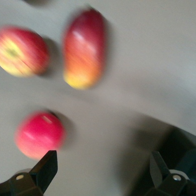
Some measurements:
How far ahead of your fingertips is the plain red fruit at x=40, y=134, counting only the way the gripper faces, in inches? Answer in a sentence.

Looking down the gripper's axis, the fingertips are behind the plain red fruit at x=40, y=134 by 3.5 inches.

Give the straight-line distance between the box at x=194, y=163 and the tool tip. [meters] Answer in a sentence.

The straight-line distance between the gripper tips and the box at x=194, y=163 is 0.248 meters.

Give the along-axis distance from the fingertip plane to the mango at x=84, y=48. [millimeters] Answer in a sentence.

The gripper's remaining advance to be level with the mango at x=84, y=48 is 70 millimeters.

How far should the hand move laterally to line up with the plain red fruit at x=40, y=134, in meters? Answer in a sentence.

In the left-right direction, the plain red fruit at x=40, y=134 is displaced from the claw by 0.108 meters to the left.

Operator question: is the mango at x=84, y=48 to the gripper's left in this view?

yes

